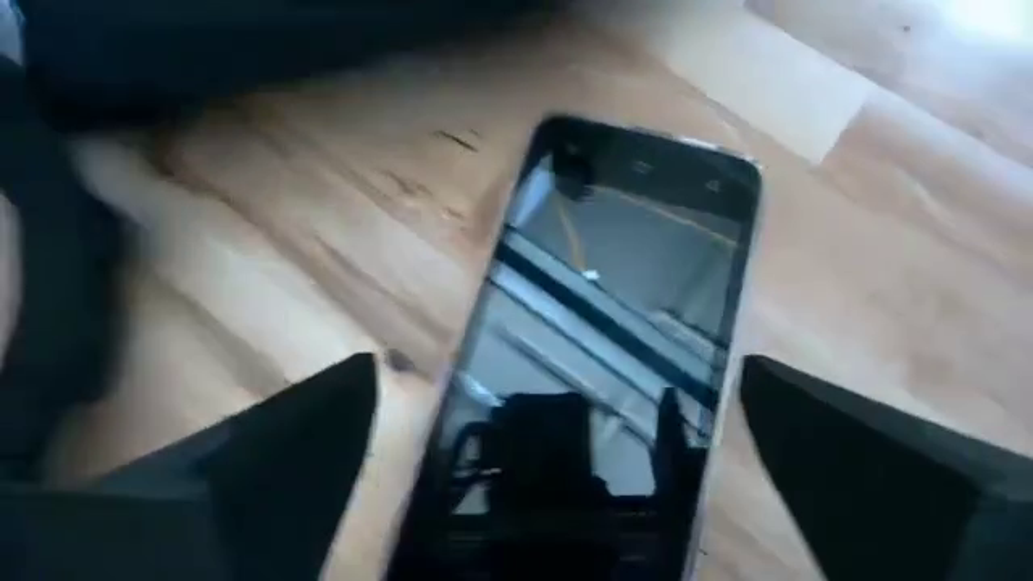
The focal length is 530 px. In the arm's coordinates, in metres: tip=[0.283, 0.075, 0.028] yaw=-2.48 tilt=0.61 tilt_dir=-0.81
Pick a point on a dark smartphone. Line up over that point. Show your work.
Dark smartphone: at (614, 323)
Where the gripper would land: (560, 393)
Offset right in the image ≈ 0.017 m
Offset up in the image ≈ 0.021 m
Image right, in the arm's axes = (cos(yaw), sin(yaw)) = (cos(-2.48), sin(-2.48)) = (-0.789, -0.614)
Image up, in the arm's axes = (-sin(yaw), cos(yaw)) = (0.614, -0.789)
Move = offset right × image right + offset up × image up = 0.017 × (-0.789, -0.614) + 0.021 × (0.614, -0.789) = (-0.001, -0.027) m
Goal = tip + move = (0.283, 0.075) + (-0.001, -0.027) = (0.282, 0.048) m
Distance to move = √((-0.001)² + (-0.027)²) = 0.027 m
Already lined up (within 0.02 m)? 0.027 ≥ 0.02, so no
